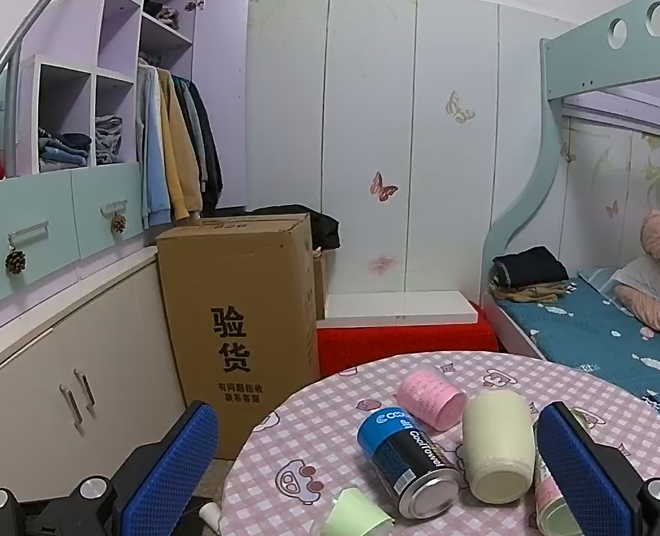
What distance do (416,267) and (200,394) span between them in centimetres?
111.2

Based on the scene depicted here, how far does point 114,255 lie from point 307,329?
64.6 cm

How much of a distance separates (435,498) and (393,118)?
63.90 inches

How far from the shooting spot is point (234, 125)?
1635mm

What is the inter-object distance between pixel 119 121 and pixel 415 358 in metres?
1.176

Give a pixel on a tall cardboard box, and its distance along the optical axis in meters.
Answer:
(239, 322), 1.164 meters

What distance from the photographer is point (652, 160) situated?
62.33 inches

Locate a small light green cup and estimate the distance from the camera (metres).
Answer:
[354,525], 0.260 metres

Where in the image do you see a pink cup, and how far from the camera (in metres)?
(430, 399), 0.430 metres

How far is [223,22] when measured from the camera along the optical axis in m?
1.494

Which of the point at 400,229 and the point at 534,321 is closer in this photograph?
the point at 534,321

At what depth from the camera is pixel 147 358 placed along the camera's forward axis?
107.0 centimetres

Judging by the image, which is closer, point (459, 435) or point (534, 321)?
point (459, 435)

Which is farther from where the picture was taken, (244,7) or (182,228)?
(244,7)

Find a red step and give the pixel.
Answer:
(404, 339)

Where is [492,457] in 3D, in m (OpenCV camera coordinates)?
(0.142, 0.170, 0.305)

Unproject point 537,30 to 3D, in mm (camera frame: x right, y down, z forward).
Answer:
(955, -1186, 1483)

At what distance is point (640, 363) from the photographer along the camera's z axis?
3.196ft

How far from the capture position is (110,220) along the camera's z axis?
3.421 feet

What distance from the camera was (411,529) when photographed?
0.299 m

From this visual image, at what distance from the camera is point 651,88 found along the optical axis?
145.6 cm

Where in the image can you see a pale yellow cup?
[496, 449]
